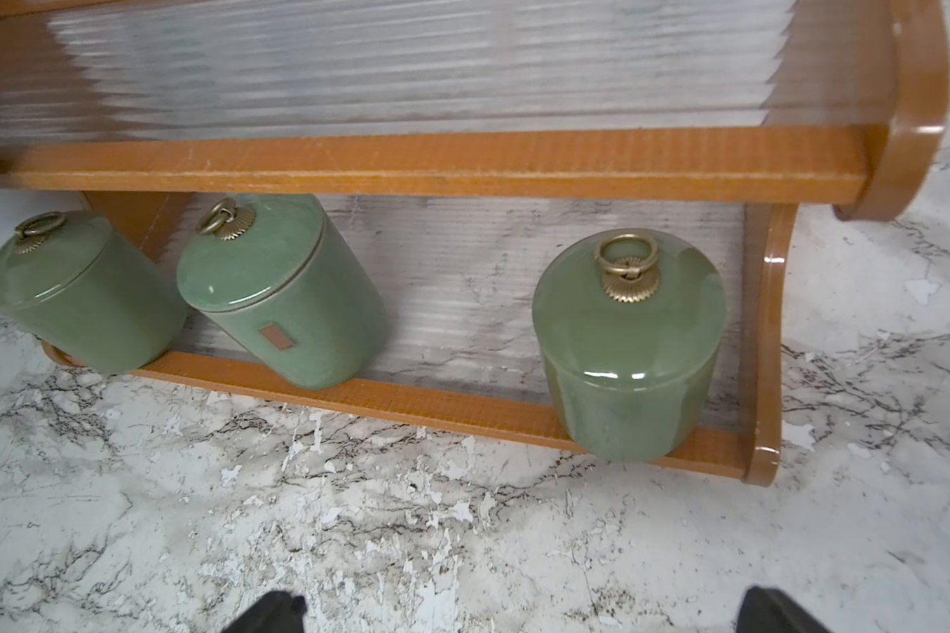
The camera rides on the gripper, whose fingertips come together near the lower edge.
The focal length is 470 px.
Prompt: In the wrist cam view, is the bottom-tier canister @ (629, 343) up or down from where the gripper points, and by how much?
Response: Up by 1.4 centimeters.

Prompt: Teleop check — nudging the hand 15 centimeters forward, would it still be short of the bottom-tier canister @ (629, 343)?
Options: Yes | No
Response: No

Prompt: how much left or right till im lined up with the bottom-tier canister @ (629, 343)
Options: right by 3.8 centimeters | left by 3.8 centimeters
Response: right by 3.8 centimeters

